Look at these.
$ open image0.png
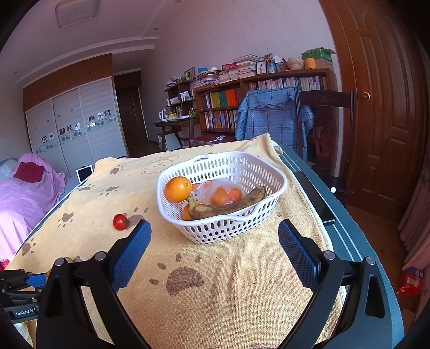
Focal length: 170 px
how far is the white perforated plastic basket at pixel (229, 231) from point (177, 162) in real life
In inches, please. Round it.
About 14 inches
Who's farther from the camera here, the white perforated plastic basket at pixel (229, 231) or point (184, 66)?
Point (184, 66)
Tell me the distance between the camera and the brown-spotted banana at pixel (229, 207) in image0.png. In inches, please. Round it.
About 8 inches
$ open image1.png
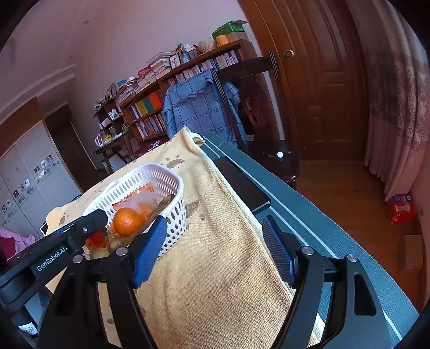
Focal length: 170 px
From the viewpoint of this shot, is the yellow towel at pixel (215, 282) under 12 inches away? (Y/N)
Y
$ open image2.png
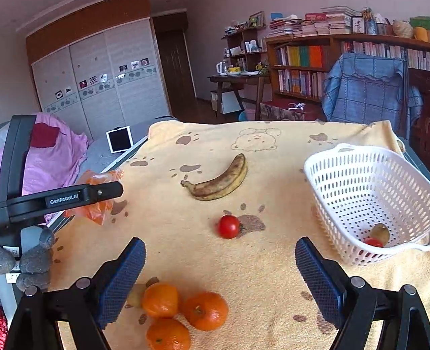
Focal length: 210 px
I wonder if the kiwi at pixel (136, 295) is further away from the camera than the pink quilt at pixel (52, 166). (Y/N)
N
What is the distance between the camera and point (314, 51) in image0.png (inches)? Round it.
About 29 inches
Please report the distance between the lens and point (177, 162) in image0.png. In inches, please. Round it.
About 19 inches
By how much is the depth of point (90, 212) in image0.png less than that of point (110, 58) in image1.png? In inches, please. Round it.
50 inches
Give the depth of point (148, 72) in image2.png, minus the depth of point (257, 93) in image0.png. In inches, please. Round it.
83 inches
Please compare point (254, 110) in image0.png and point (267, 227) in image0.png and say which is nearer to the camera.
Point (267, 227) in image0.png
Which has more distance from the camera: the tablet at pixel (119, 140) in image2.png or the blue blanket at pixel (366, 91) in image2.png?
The tablet
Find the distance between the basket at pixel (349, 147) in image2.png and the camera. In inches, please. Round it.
About 10 inches
